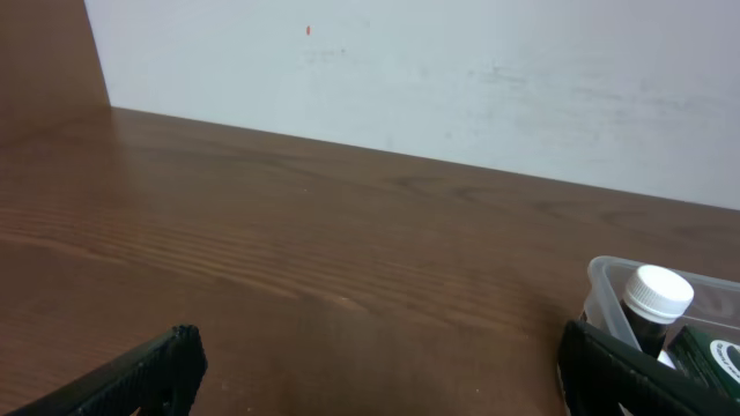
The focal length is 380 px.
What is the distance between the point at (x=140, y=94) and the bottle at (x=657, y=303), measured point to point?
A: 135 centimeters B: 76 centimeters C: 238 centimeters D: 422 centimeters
B: 76 centimeters

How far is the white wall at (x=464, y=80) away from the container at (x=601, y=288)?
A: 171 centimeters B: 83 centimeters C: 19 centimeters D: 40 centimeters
D: 40 centimeters

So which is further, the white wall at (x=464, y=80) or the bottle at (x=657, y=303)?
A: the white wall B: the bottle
A: the white wall

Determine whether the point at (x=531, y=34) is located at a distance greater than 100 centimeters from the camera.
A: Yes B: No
B: No

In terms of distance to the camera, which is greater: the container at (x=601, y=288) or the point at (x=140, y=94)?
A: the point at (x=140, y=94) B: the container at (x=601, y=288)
A: the point at (x=140, y=94)

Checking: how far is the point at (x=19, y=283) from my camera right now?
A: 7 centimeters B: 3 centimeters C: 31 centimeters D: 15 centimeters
C: 31 centimeters

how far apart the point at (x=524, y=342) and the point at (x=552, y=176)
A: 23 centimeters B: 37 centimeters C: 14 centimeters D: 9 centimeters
B: 37 centimeters

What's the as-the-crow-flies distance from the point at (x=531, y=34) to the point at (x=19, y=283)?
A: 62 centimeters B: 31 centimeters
A: 62 centimeters

